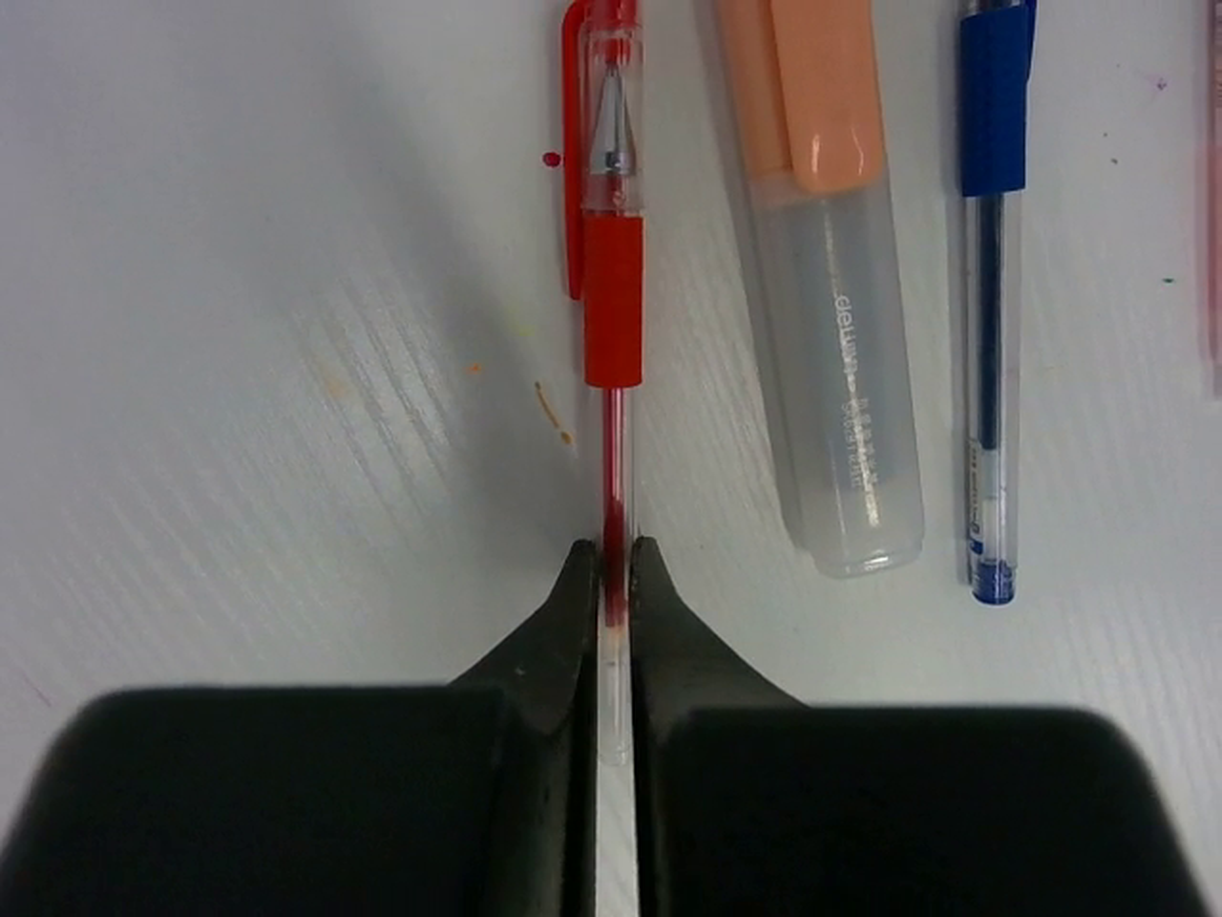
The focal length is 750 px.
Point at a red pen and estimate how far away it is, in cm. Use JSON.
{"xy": [600, 46], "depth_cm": 12.2}
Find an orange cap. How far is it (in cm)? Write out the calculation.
Pixel: (799, 56)
Endpoints: (736, 101), (876, 86)
Size in the image = √((876 - 736)² + (101 - 86)²) = 141 px
Physical size ≈ 2.2 cm
Depth = focal length · physical size / size in the image = 750 · 2.2 / 141 = 11.7 cm
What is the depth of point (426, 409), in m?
0.140
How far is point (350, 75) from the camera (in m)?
0.122
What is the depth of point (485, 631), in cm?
15.6
